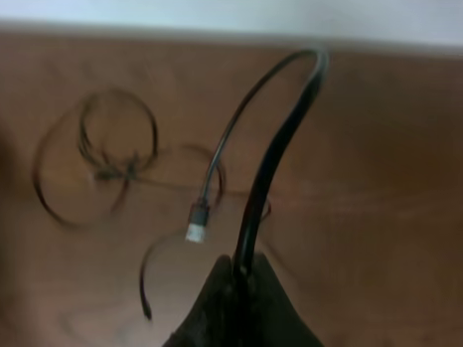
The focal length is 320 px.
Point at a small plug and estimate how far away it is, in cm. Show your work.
Pixel: (199, 216)
Edge pixels: (194, 242), (202, 199)
Size in pixels = √((202 − 194)² + (242 − 199)²) = 44 px
Real size ≈ 7.3 cm
Depth = focal length × real size ÷ size in pixels = 320 × 7.3 ÷ 44 = 53.1 cm
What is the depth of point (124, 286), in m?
0.523
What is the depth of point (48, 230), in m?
0.561
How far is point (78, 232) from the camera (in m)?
0.556
